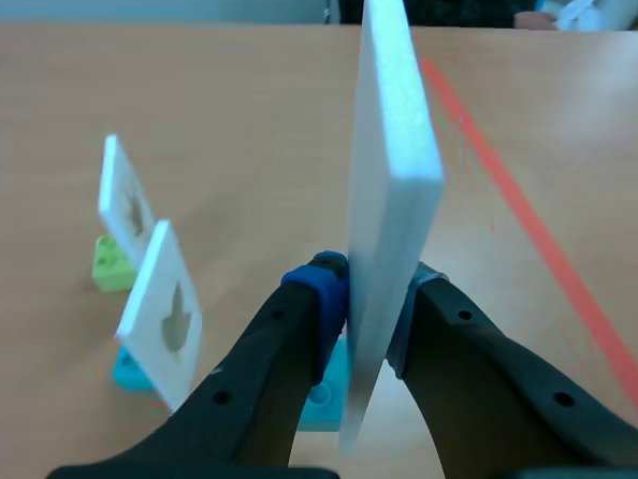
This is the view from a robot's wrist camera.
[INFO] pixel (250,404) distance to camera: 7cm
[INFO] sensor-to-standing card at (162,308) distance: 20cm
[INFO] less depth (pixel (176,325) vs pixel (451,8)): pixel (176,325)
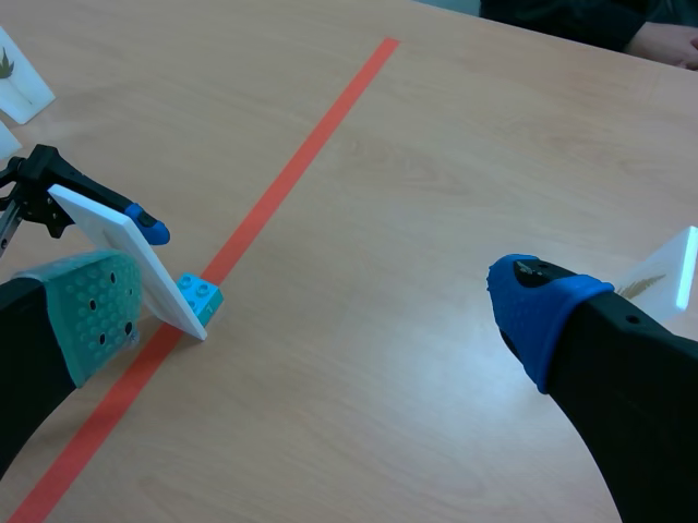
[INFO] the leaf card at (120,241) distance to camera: 24cm
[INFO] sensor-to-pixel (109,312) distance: 11cm
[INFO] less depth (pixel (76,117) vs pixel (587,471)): pixel (587,471)
